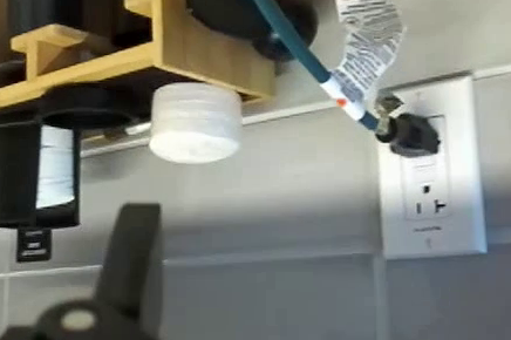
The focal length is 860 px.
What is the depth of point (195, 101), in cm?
58.4
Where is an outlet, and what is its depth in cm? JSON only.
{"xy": [429, 185], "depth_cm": 55.1}
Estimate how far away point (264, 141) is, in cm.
64.3
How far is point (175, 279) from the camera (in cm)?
67.7
